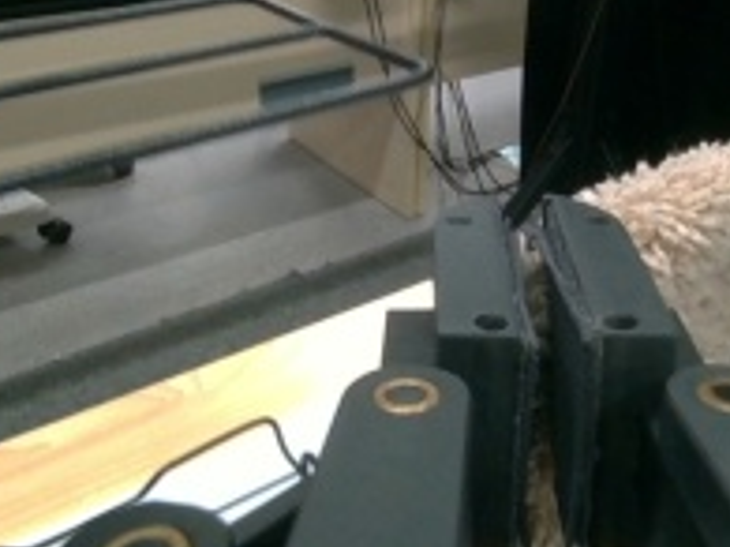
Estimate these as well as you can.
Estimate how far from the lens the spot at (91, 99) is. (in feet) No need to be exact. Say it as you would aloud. five feet
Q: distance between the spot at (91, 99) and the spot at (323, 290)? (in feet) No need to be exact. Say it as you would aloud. two feet
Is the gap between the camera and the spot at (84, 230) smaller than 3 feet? no
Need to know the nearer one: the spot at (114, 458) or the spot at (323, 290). the spot at (114, 458)
